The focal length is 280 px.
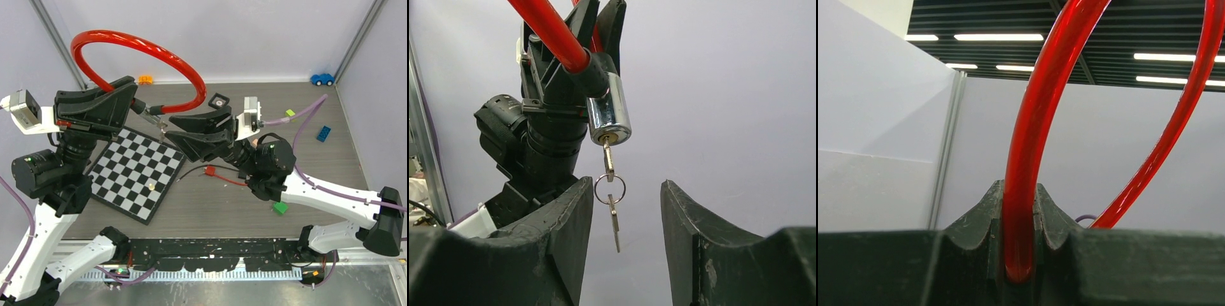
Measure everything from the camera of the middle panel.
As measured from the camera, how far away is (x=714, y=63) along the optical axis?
65.4 centimetres

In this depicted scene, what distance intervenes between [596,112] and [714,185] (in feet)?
2.007

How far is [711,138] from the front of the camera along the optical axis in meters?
0.679

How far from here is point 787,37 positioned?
0.653 m

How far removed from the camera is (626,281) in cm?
72.2

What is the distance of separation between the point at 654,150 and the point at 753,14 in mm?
410

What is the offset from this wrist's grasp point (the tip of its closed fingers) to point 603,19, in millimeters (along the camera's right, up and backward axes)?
(-14, 109, -41)

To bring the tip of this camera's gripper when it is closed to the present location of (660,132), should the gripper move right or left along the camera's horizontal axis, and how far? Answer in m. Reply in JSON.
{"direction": "right", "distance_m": 0.111}

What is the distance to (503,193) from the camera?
0.313 metres

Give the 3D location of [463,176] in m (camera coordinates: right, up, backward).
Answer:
(-0.340, -0.053, -0.651)

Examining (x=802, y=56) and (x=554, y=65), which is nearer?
(x=554, y=65)

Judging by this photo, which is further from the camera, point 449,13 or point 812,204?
point 812,204

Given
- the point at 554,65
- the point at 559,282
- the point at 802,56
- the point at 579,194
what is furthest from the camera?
the point at 802,56

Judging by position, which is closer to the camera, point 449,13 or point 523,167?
point 523,167

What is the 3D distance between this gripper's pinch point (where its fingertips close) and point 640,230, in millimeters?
589

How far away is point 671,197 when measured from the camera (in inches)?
4.43

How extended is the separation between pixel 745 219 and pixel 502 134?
0.658 meters

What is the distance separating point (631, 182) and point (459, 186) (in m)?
0.401

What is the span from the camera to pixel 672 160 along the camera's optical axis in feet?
2.241

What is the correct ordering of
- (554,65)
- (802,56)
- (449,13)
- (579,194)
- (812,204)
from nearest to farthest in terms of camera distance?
(579,194)
(554,65)
(449,13)
(802,56)
(812,204)

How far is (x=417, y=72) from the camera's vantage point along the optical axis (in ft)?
2.012

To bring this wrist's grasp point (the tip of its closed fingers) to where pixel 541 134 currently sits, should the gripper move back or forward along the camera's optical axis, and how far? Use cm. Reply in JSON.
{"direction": "forward", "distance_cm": 11.7}

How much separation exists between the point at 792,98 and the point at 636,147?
1.388ft

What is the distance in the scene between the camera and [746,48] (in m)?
0.652

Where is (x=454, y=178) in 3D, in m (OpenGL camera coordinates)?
(-0.359, -0.057, -0.649)

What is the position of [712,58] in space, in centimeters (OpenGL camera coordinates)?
(24.4, 22.8, -65.3)

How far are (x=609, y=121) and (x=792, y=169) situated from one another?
72.9 cm
